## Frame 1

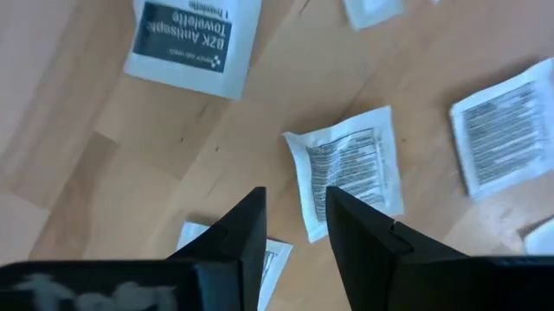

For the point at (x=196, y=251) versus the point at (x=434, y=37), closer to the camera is the point at (x=196, y=251).
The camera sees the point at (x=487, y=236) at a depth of 15.2 cm.
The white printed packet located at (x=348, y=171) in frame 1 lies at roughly 13.4 cm from the camera.
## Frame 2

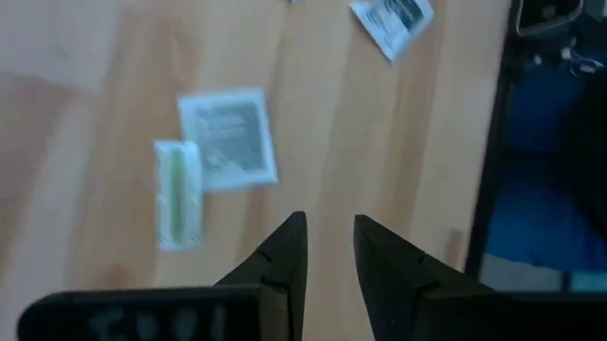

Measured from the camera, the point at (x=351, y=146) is 21.1 cm away.
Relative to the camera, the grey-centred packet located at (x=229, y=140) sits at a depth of 18.3 cm.
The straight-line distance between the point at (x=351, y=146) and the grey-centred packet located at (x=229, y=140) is 8.1 cm.
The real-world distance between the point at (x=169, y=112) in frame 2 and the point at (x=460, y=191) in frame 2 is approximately 22.1 cm.
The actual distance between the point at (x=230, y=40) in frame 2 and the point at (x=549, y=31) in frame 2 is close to 23.0 cm.
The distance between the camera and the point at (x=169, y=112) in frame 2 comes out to 17.1 cm.
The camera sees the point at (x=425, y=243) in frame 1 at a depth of 6.5 cm.
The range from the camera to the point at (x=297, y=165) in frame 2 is 19.8 cm.
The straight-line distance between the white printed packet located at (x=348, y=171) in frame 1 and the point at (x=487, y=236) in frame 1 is 9.1 cm.
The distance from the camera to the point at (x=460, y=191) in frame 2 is 24.7 cm.
